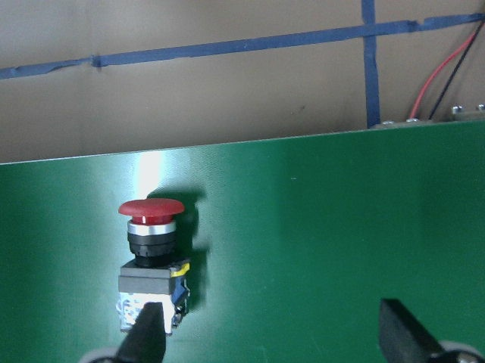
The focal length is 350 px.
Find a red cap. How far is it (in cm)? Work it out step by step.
Pixel: (152, 211)
Edges: (119, 211), (182, 211)
Apparent size = 182 - 119 = 63 px
Real size ≈ 3.8 cm
Depth = focal length * real size / apparent size = 350 * 3.8 / 63 = 21.1 cm
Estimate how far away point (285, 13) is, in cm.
29.2
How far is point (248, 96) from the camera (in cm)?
29.7
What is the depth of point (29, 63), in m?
0.330
